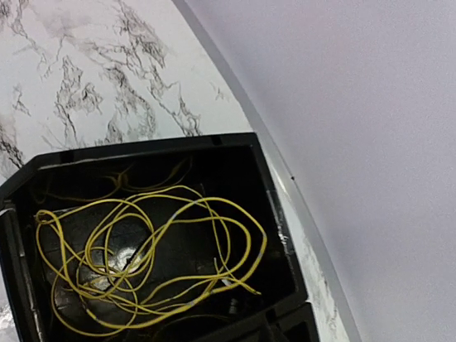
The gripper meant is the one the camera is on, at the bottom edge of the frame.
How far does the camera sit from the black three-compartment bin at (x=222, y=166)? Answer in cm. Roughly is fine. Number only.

21

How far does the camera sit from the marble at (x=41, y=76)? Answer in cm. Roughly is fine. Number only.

22

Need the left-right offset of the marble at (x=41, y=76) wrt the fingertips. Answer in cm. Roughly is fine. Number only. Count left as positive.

+14

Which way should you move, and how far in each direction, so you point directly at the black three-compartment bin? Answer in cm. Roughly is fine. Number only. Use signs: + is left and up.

(-2, +2)

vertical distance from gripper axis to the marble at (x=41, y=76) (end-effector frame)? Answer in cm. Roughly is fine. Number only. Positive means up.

+9

